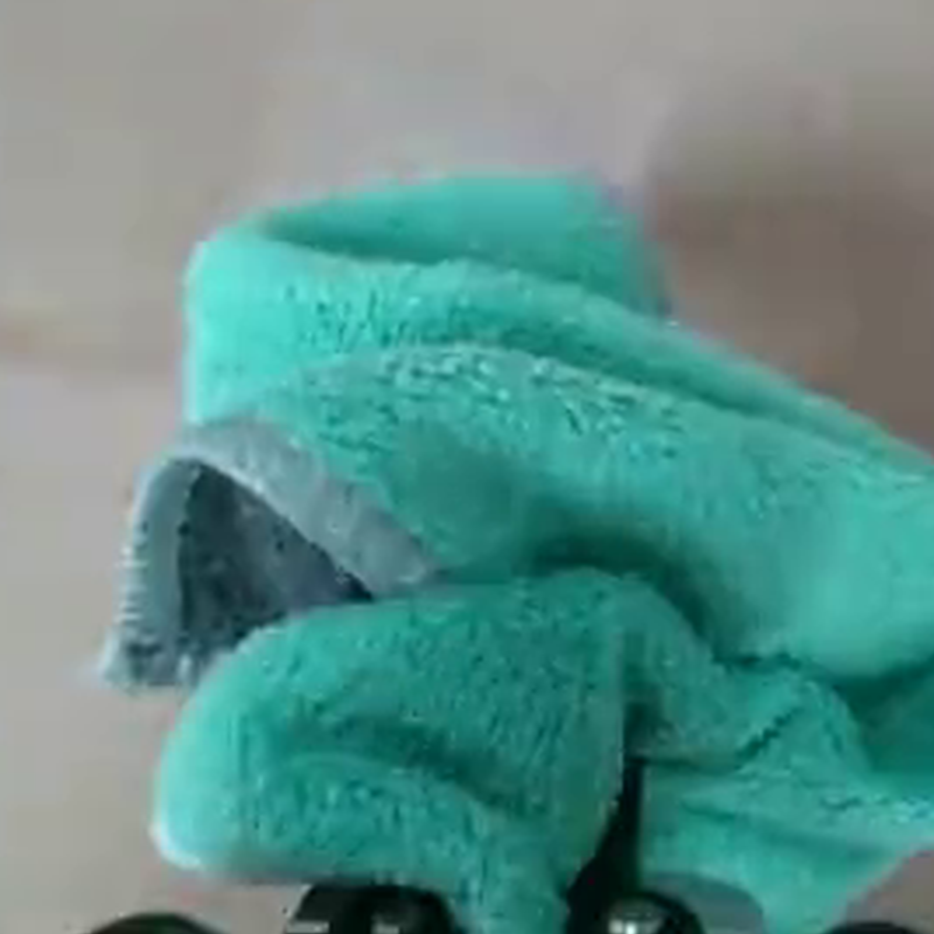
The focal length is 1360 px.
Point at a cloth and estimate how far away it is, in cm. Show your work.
Pixel: (533, 536)
Edges: (268, 879), (757, 365)
Size in pixels = sqrt((757 - 268)^2 + (879 - 365)^2) = 709 px
Real size ≈ 7.3 cm
Distance from the camera = focal length * real size / size in pixels = 1360 * 7.3 / 709 = 14.0 cm
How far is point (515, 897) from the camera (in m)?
0.11
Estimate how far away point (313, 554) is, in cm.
14.0
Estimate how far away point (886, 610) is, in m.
0.14
